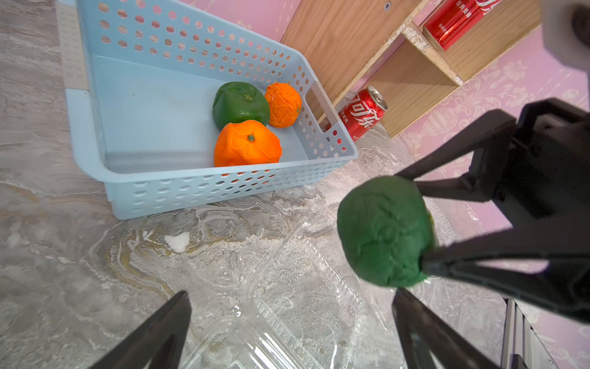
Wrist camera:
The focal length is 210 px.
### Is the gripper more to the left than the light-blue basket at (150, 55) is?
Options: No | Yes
No

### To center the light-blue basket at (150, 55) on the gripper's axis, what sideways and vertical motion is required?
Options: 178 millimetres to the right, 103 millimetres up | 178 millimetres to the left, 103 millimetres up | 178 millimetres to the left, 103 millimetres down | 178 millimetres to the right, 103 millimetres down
178 millimetres to the left, 103 millimetres up

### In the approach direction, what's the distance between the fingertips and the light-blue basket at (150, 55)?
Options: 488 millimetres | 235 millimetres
235 millimetres

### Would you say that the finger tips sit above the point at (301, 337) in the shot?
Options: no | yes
yes

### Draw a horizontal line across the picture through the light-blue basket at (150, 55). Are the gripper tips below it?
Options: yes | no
yes

